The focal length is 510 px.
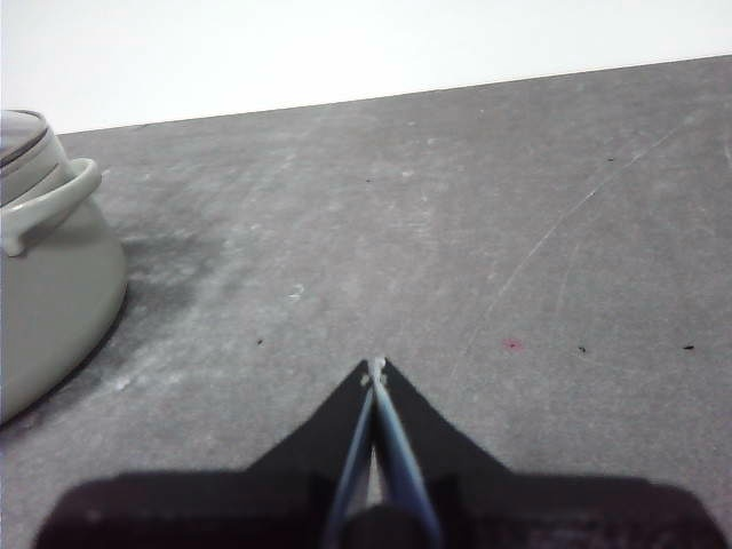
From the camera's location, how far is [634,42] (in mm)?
661

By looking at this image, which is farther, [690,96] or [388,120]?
[388,120]

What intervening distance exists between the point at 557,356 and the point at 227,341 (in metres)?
0.21

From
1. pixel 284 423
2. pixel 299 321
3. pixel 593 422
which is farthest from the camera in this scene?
pixel 299 321

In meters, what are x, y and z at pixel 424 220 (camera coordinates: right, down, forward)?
(0.042, -0.044, 0.430)

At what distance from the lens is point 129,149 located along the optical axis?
2.430 ft

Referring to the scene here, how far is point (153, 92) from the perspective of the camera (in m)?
0.82

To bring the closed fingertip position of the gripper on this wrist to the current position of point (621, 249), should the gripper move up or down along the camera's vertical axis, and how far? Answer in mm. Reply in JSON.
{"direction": "up", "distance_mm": 41}

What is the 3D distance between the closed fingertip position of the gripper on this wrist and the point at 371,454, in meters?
0.02

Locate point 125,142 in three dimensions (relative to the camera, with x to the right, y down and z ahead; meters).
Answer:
(-0.373, -0.195, 0.775)

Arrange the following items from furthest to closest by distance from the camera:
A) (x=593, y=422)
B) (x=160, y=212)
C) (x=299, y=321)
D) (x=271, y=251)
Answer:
1. (x=160, y=212)
2. (x=271, y=251)
3. (x=299, y=321)
4. (x=593, y=422)

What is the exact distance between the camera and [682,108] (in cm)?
53.0

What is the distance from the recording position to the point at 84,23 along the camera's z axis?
77.1 centimetres

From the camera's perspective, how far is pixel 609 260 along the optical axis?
1.124ft

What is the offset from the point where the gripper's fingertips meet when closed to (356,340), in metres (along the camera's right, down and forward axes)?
(-0.012, 0.016, 0.188)

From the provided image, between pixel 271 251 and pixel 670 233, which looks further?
pixel 271 251

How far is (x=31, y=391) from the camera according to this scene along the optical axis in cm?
29.5

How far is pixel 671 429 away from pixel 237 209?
0.41m

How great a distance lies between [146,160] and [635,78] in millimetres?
625

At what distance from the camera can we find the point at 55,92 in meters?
0.85

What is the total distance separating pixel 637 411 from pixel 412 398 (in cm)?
18.7

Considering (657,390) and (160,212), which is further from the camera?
(160,212)

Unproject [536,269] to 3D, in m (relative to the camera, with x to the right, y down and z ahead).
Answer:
(0.109, -0.002, 0.348)

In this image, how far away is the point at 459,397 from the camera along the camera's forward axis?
270 millimetres

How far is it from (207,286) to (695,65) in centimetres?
63.0

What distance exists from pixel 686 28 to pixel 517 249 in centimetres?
48.6

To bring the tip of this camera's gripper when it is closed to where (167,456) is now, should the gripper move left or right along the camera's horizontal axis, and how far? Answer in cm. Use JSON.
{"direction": "left", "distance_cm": 10.8}
